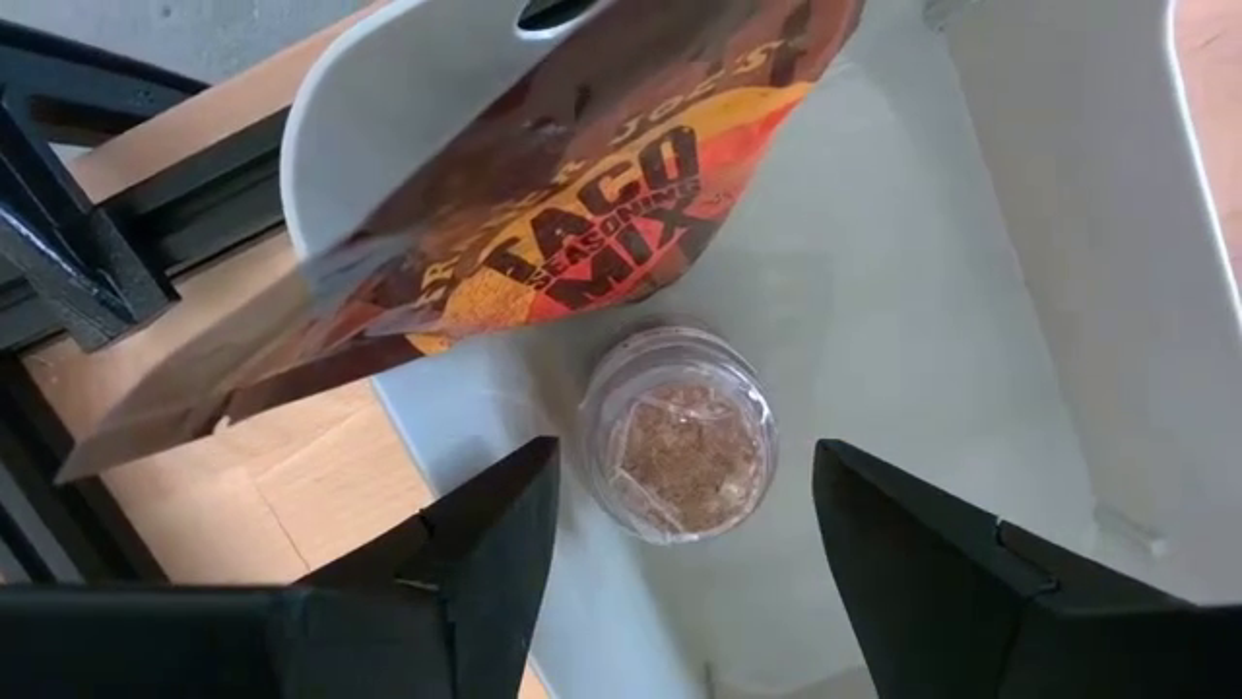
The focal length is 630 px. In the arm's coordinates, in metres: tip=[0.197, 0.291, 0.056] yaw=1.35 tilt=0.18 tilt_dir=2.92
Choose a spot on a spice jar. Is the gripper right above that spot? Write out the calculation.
Spice jar: at (674, 416)
Going straight down, the gripper lands at: (682, 455)
Offset right in the picture ~ -0.002 m
Offset up in the picture ~ 0.008 m
Picture right, in the arm's axes = (cos(yaw), sin(yaw)) = (cos(1.35), sin(1.35)) = (0.219, 0.976)
Picture up, in the arm's axes = (-sin(yaw), cos(yaw)) = (-0.976, 0.219)
Move = offset right * picture right + offset up * picture up = -0.002 * (0.219, 0.976) + 0.008 * (-0.976, 0.219) = (-0.008, 0.000) m
Goal = tip + move = (0.197, 0.291) + (-0.008, 0.000) = (0.189, 0.291) m
Distance to move = sqrt((-0.008)**2 + 0.000**2) = 0.008 m
Lined up (within 0.02 m)? 0.008 < 0.02, so yes
